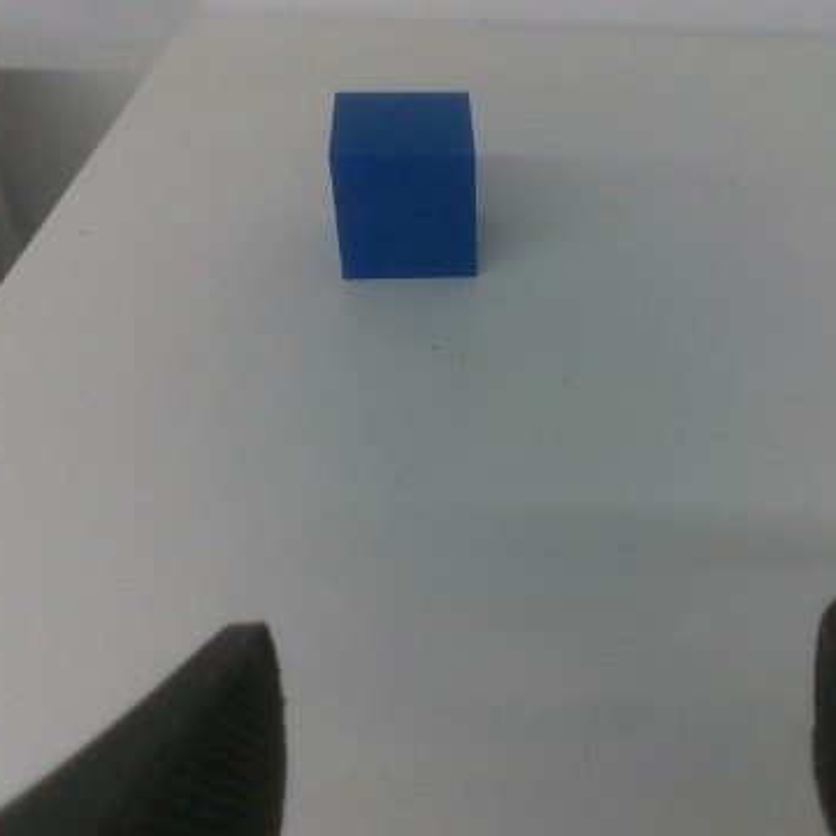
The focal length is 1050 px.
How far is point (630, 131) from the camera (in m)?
0.494
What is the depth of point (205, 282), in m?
0.390
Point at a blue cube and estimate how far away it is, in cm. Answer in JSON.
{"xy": [402, 170], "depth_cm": 36.5}
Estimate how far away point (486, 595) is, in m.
0.277
